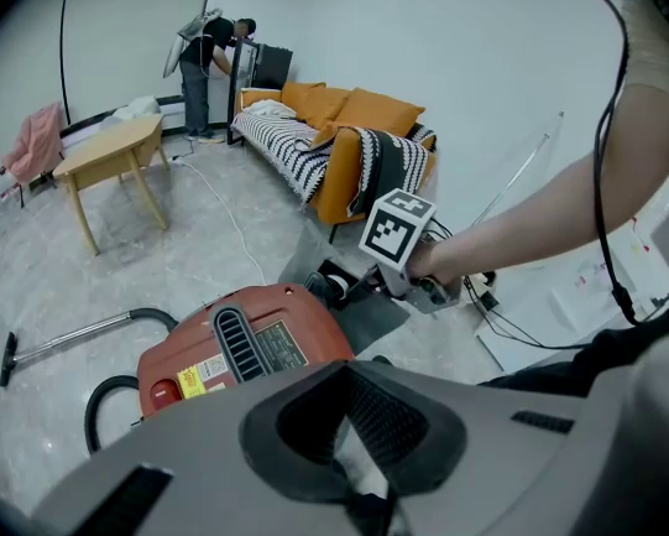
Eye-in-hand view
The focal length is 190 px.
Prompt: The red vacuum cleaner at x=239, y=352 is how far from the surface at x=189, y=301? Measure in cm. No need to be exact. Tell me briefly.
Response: Around 64 cm, point to point.

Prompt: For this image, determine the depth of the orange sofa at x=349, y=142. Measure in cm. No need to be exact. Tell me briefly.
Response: That's 57 cm.

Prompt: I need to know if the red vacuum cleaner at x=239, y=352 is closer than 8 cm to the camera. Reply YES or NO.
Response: NO

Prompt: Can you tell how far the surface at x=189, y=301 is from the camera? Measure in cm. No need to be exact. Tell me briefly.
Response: 60 cm or so.

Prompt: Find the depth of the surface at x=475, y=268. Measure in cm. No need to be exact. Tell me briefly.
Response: Around 20 cm.

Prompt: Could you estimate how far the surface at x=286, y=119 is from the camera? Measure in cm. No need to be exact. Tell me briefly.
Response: It's roughly 121 cm from the lens.

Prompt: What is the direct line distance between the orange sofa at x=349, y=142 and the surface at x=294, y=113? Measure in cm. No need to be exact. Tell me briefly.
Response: Roughly 120 cm.

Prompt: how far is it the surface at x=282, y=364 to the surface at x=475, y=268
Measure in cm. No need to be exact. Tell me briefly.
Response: They're about 25 cm apart.

